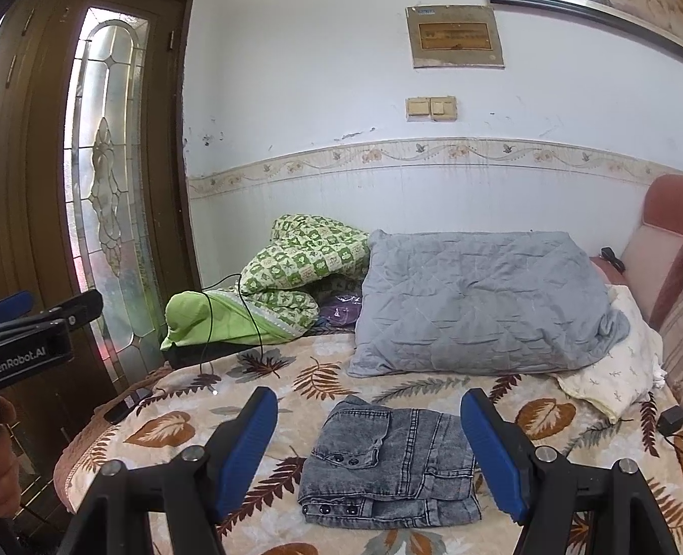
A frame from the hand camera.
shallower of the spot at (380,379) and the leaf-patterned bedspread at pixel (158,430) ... The leaf-patterned bedspread at pixel (158,430)
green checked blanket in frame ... True
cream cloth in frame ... True
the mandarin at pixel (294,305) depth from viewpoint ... Not found
